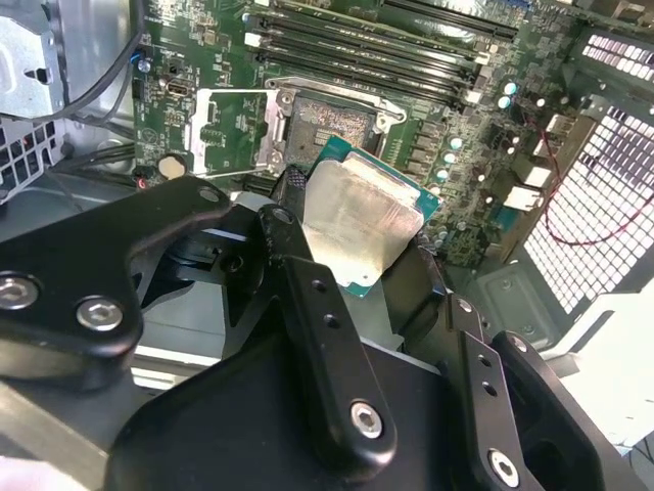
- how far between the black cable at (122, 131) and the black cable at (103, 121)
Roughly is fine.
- Approximately 15 millimeters.
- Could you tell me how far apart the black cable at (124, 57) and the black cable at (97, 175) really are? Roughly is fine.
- Approximately 130 millimeters.
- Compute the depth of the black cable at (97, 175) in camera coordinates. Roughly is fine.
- About 339 millimeters.
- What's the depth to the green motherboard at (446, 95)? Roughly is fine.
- 281 millimeters or so.
